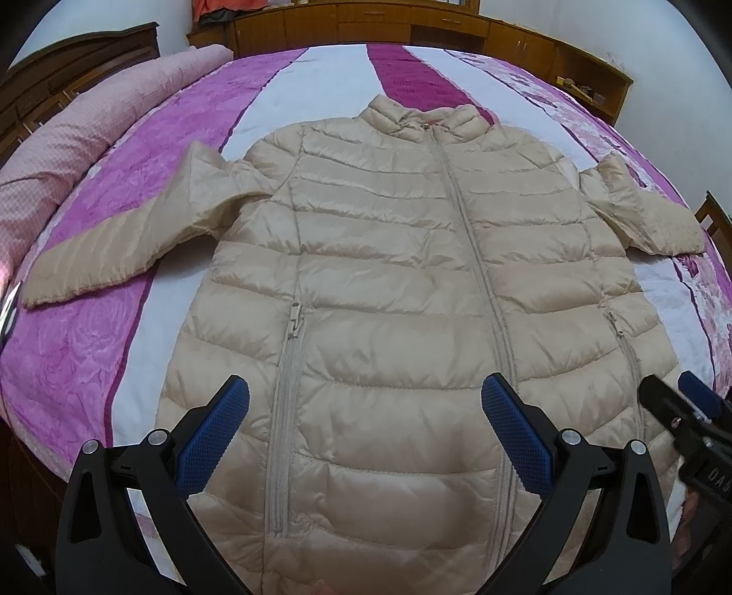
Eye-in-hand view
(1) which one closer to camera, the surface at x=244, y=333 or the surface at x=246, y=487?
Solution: Between the surface at x=244, y=333 and the surface at x=246, y=487, the one closer to the camera is the surface at x=246, y=487.
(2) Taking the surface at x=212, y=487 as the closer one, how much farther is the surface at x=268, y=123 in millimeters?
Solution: Subtracting the depth of the surface at x=212, y=487 from that of the surface at x=268, y=123 gives 273 mm.
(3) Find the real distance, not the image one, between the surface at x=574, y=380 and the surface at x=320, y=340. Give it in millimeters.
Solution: The surface at x=574, y=380 and the surface at x=320, y=340 are 173 mm apart.
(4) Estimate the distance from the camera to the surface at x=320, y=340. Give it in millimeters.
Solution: Looking through the camera, the surface at x=320, y=340 is about 173 mm away.
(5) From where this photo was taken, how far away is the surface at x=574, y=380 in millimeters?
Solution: The surface at x=574, y=380 is at a depth of 145 mm.
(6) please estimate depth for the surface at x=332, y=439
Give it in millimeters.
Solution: The photo places the surface at x=332, y=439 at a depth of 140 mm.
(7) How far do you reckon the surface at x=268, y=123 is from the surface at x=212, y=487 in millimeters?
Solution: Between the surface at x=268, y=123 and the surface at x=212, y=487, the distance is 497 mm.
